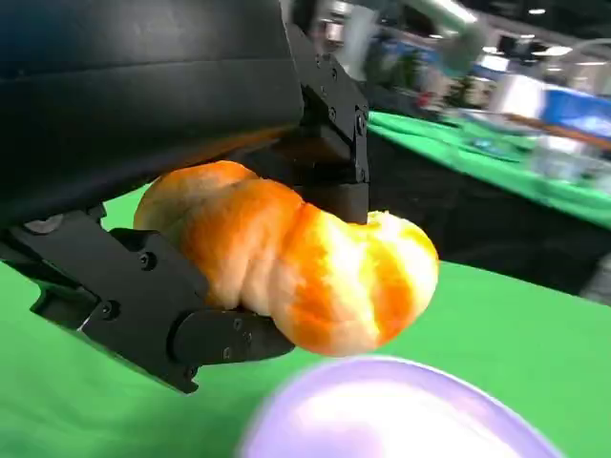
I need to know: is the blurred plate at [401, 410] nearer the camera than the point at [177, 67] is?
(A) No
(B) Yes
A
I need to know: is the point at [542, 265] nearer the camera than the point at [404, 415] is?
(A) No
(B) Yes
A
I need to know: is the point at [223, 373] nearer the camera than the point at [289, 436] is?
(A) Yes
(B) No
B
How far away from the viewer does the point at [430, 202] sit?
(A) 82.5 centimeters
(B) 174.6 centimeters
A
